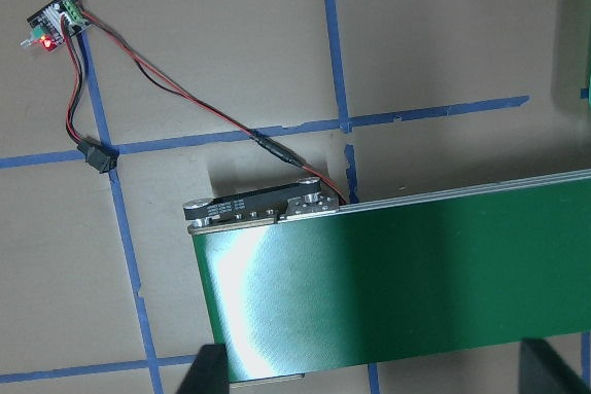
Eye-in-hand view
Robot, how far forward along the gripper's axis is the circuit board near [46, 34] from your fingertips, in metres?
0.307 m
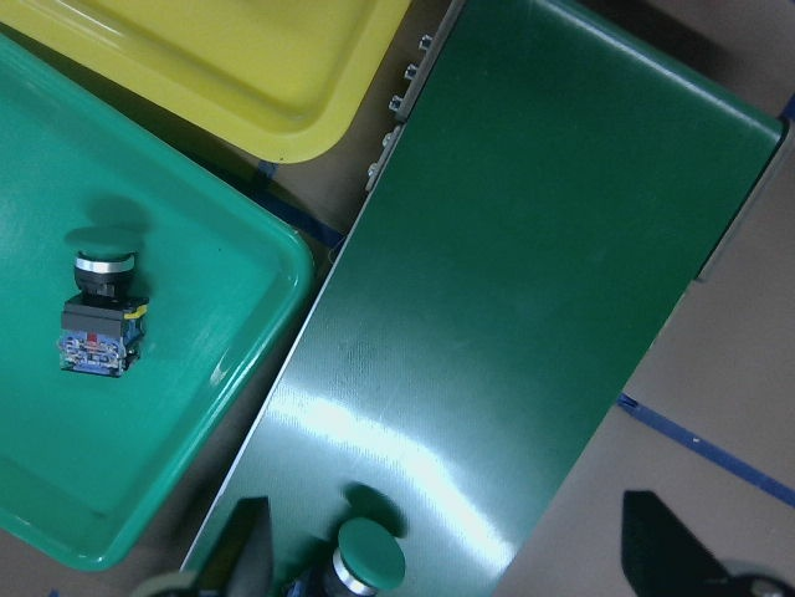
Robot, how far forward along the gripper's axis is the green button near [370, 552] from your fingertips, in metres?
0.113 m
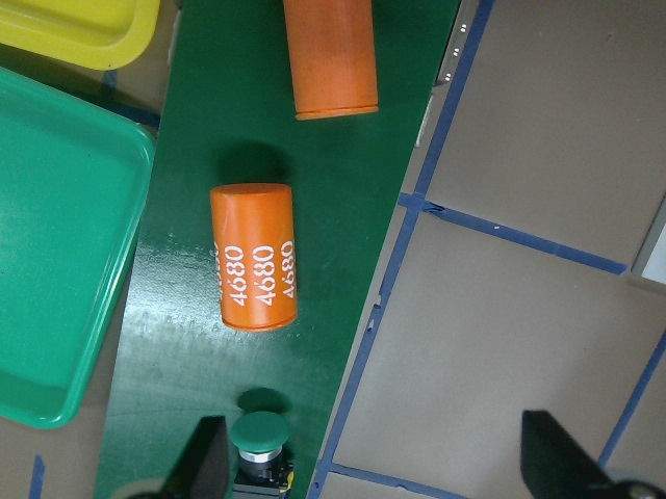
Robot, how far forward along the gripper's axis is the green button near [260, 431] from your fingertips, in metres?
0.149 m
